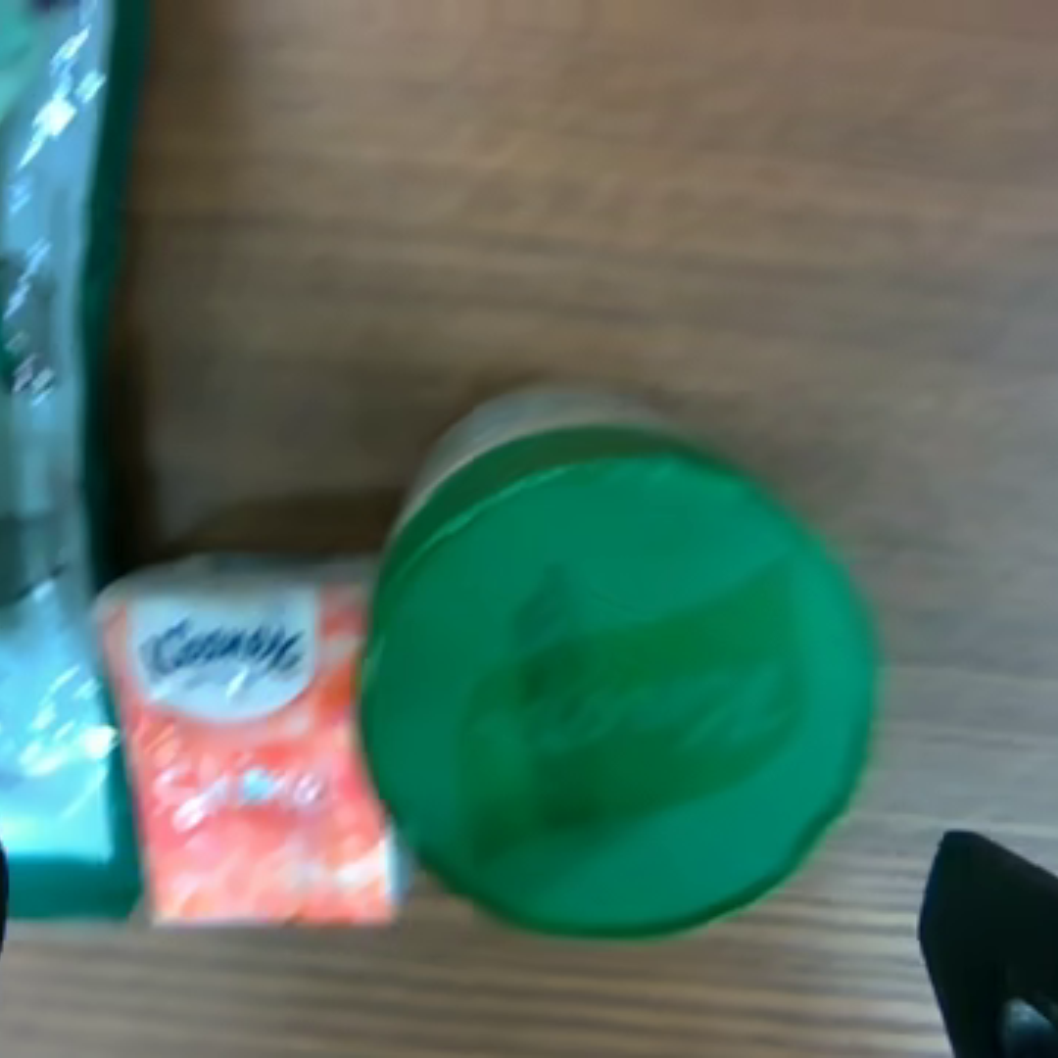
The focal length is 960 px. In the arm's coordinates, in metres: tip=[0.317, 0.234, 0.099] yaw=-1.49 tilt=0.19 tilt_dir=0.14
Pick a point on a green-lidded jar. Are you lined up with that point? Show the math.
Green-lidded jar: at (618, 677)
Where the gripper would land: (465, 759)
Offset right in the image ≈ 0.019 m
Offset up in the image ≈ 0.011 m
Image right, in the arm's axes = (cos(yaw), sin(yaw)) = (cos(-1.49), sin(-1.49)) = (0.081, -0.997)
Image up, in the arm's axes = (-sin(yaw), cos(yaw)) = (0.997, 0.081)
Move = offset right · image right + offset up · image up = 0.019 · (0.081, -0.997) + 0.011 · (0.997, 0.081) = (0.013, -0.018) m
New position = tip + move = (0.317, 0.234) + (0.013, -0.018) = (0.330, 0.216) m
Length of the move = √(0.013² + (-0.018)²) = 0.022 m
Lined up (within 0.02 m)? 0.022 ≥ 0.02, so no
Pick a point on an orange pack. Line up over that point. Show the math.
Orange pack: at (248, 745)
Where the gripper would land: (465, 759)
Offset right in the image ≈ -0.042 m
Offset up in the image ≈ -0.028 m
Image right, in the arm's axes = (cos(yaw), sin(yaw)) = (cos(-1.49), sin(-1.49)) = (0.081, -0.997)
Image up, in the arm's axes = (-sin(yaw), cos(yaw)) = (0.997, 0.081)
Move = offset right · image right + offset up · image up = -0.042 · (0.081, -0.997) + (-0.028) · (0.997, 0.081) = (-0.031, 0.040) m
New position = tip + move = (0.317, 0.234) + (-0.031, 0.040) = (0.286, 0.274) m
Length of the move = √((-0.031)² + 0.040²) = 0.051 m
Lined up before moving (within 0.02 m)? 0.051 ≥ 0.02, so no
